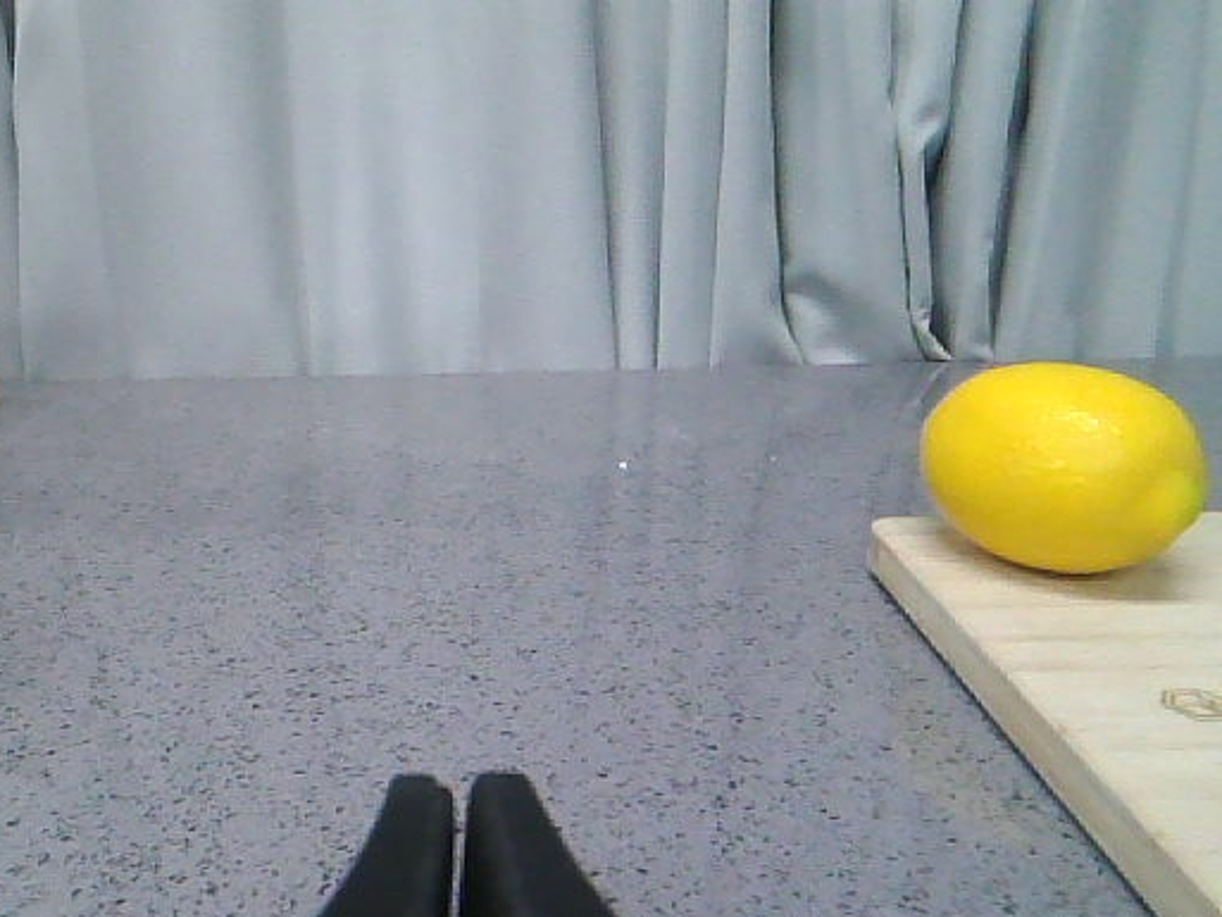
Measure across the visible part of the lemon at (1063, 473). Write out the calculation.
Real span ≈ 6.5 cm
Edge pixels: (1063, 363), (1063, 572)
Span in the image = 572 - 363 = 209 px
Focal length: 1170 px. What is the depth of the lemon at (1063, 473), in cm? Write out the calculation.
Depth = focal length * real span / span in the image = 1170 * 6.5 / 209 = 36.4 cm
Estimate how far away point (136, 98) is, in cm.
69.0
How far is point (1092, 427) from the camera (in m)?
0.344
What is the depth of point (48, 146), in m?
0.696
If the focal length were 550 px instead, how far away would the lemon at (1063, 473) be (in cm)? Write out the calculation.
Depth = focal length * real span / span in the image = 550 * 6.5 / 209 = 17.1 cm
